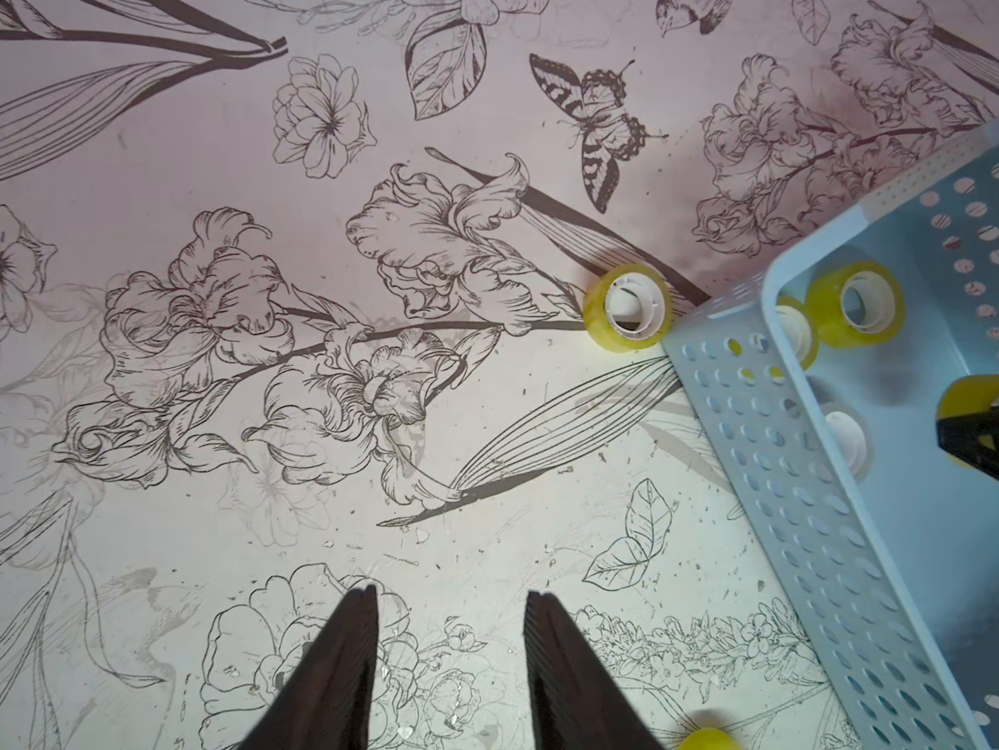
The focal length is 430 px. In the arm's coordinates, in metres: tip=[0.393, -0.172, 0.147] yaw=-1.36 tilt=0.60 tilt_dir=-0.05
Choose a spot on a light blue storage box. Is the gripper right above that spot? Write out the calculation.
Light blue storage box: at (932, 575)
Spot straight below the gripper: (410, 503)
Offset right in the image ≈ 0.331 m
Offset up in the image ≈ -0.052 m
Image right, in the arm's axes = (cos(yaw), sin(yaw)) = (cos(-1.36), sin(-1.36)) = (0.209, -0.978)
Image up, in the arm's axes = (-sin(yaw), cos(yaw)) = (0.978, 0.209)
Move = offset right × image right + offset up × image up = 0.331 × (0.209, -0.978) + (-0.052) × (0.978, 0.209) = (0.018, -0.335) m
New position = tip + move = (0.393, -0.172) + (0.018, -0.335) = (0.411, -0.507) m
Distance to move = √(0.018² + (-0.335)²) = 0.335 m
Lined up (within 0.02 m)? 0.335 ≥ 0.02, so no
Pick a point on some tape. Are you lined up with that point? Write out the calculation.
Tape: at (628, 302)
Spot straight below the gripper: (410, 503)
Offset right in the image ≈ 0.129 m
Offset up in the image ≈ 0.105 m
Image right, in the arm's axes = (cos(yaw), sin(yaw)) = (cos(-1.36), sin(-1.36)) = (0.209, -0.978)
Image up, in the arm's axes = (-sin(yaw), cos(yaw)) = (0.978, 0.209)
Move = offset right × image right + offset up × image up = 0.129 × (0.209, -0.978) + 0.105 × (0.978, 0.209) = (0.130, -0.104) m
New position = tip + move = (0.393, -0.172) + (0.130, -0.104) = (0.523, -0.276) m
Distance to move = √(0.130² + (-0.104)²) = 0.166 m
Lined up (within 0.02 m)? 0.166 ≥ 0.02, so no
